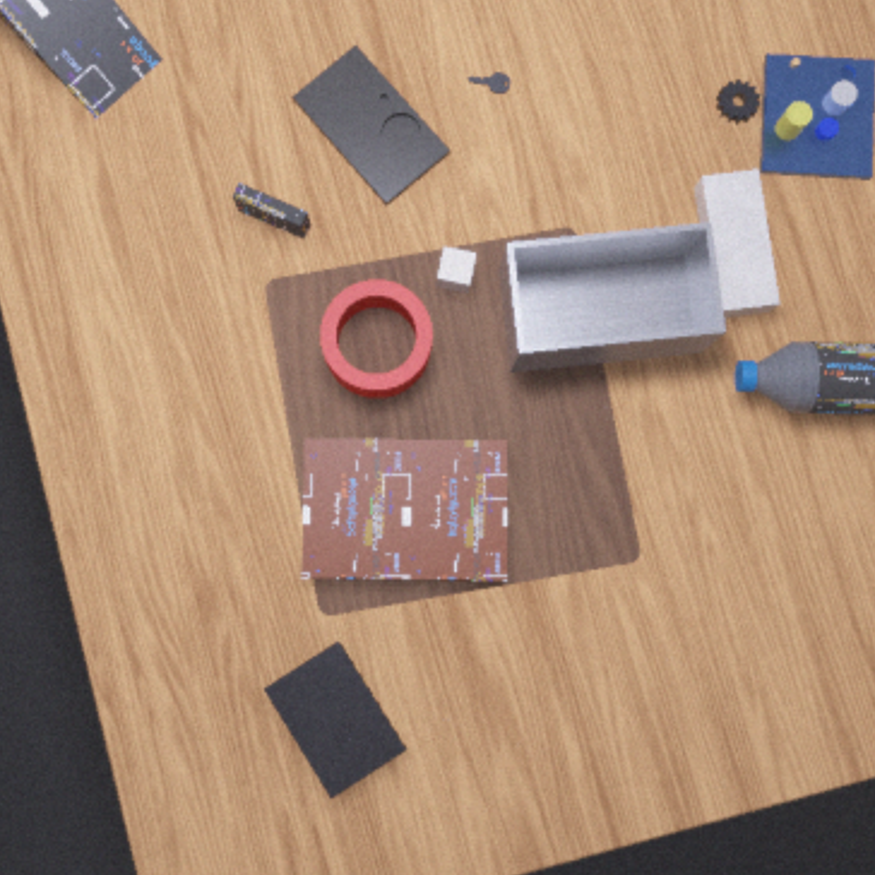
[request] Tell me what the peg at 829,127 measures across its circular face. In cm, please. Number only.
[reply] 1.9
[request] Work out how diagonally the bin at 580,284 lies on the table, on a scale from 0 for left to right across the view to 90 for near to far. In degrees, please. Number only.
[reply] 6
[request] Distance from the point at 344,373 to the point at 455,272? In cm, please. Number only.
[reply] 14.6
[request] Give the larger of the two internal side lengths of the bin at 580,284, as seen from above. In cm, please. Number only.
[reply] 17.5
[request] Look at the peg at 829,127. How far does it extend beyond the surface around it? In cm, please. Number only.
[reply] 1.2
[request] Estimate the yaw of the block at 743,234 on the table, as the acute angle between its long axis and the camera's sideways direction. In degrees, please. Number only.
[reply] 83
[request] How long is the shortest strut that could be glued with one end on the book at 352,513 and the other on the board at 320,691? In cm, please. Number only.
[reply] 5.8
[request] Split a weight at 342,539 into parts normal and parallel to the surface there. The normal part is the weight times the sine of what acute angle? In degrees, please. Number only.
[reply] 90
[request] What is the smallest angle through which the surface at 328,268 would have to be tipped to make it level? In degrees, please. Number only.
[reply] 1
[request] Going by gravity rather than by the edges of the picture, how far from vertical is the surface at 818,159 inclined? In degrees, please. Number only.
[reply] 89
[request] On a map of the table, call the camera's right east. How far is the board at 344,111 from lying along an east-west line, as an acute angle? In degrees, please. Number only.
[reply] 49
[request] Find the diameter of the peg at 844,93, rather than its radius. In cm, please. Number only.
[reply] 2.5
